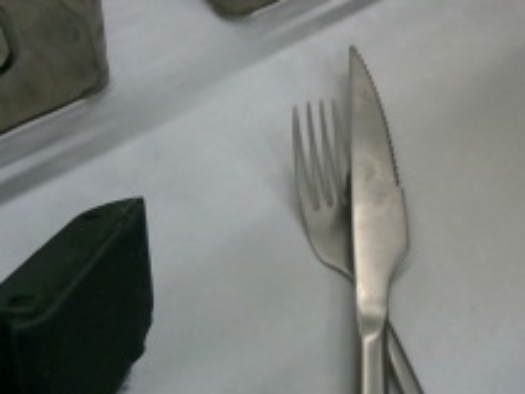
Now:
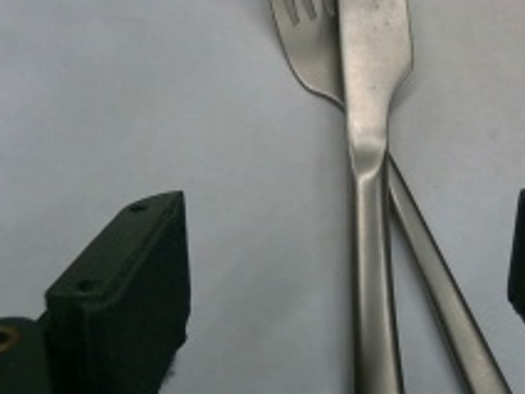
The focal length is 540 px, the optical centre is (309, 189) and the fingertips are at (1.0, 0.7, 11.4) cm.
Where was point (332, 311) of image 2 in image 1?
out of view
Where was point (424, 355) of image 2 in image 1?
out of view
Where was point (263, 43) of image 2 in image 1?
[290, 223]
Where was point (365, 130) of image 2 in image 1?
[369, 299]
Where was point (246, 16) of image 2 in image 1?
[278, 201]
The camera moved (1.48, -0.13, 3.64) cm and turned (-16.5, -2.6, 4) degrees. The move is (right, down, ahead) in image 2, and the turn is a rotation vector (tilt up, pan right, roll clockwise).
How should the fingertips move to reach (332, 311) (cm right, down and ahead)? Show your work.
In image 1: out of view, so can't triangulate
Depth ~ 14.7 cm
Right of the camera = (x - centre x) * depth / focal length = (332 - 309) * 14.7 / 540 = 0.6 cm
Down from the camera = (y - centre y) * depth / focal length = (311 - 189) * 14.7 / 540 = 3.3 cm
From the fingertips = (right, down, depth) - fingertips = (0.6, 3.3, 14.7) - (1.0, 0.7, 11.4) = (-0.4, 2.6, 3.3) cm
Between the fingers? no
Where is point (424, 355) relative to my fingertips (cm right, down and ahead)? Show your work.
In image 1: out of view, so can't triangulate
Depth ~ 14.8 cm
Right of the camera = (x - centre x) * depth / focal length = (424 - 309) * 14.8 / 540 = 3.2 cm
Down from the camera = (y - centre y) * depth / focal length = (355 - 189) * 14.8 / 540 = 4.5 cm
From the fingertips = (right, down, depth) - fingertips = (3.2, 4.5, 14.8) - (1.0, 0.7, 11.4) = (2.2, 3.8, 3.4) cm
Between the fingers? no
